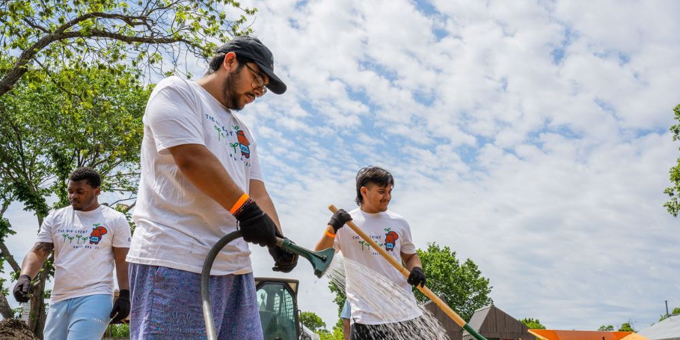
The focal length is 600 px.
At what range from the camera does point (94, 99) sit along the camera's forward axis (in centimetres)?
1880

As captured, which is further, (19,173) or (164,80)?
(19,173)

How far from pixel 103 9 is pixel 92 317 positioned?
8.05 m

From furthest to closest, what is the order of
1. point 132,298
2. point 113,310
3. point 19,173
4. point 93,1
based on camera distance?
1. point 19,173
2. point 93,1
3. point 113,310
4. point 132,298

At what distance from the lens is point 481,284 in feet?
160

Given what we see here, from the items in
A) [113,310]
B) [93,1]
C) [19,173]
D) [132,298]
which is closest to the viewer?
[132,298]

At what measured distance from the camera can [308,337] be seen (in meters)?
17.2

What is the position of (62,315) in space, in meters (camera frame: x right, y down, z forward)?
(-2.13, 1.12, 4.62)

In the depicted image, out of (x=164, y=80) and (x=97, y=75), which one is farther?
(x=97, y=75)

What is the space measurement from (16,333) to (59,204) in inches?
451

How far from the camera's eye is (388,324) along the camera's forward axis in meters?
4.95

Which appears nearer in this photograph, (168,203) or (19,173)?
(168,203)

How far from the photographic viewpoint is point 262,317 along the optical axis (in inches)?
480

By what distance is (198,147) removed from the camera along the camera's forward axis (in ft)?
6.92

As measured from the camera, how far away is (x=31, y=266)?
4.95m

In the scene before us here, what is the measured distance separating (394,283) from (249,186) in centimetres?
275

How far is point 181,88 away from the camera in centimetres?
226

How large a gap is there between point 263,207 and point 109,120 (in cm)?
1229

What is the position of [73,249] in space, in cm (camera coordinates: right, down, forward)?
(-216, 64, 487)

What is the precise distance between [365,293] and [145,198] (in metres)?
3.04

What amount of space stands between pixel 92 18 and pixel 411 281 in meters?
8.67

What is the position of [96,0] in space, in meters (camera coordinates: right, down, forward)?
(-4.39, -3.06, 10.80)

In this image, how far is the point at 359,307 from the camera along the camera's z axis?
5047mm
